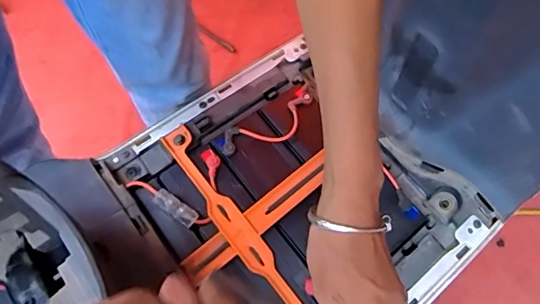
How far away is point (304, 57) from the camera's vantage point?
2.266 feet

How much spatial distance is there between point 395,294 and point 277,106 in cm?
41.3

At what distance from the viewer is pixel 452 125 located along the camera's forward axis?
0.549 metres

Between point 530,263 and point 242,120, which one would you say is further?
point 530,263

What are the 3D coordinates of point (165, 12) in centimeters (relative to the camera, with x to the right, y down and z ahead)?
(-11.7, -16.2, 53.9)

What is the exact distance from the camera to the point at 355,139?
0.931 ft

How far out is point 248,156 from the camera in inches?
24.87

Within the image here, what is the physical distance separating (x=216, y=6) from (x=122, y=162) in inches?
25.18

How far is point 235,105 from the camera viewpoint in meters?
0.666

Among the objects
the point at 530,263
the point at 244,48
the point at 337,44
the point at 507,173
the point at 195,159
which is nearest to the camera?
the point at 337,44

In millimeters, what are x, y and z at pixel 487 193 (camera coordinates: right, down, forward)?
(286, 55, 562)

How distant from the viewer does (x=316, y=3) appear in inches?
10.99

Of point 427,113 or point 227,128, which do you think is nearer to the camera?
point 427,113

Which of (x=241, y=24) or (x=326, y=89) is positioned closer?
(x=326, y=89)

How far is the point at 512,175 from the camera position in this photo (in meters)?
0.539

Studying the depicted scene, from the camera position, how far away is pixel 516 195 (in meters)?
0.544

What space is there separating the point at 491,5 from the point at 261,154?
35.3cm

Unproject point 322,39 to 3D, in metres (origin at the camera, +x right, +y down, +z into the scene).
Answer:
(0.034, -0.072, 0.283)

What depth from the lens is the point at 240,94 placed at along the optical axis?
2.223 ft

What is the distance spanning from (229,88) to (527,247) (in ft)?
2.119

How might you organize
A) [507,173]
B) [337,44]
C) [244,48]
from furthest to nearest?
1. [244,48]
2. [507,173]
3. [337,44]

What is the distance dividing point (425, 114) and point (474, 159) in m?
0.087

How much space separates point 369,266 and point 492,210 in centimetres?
35.7
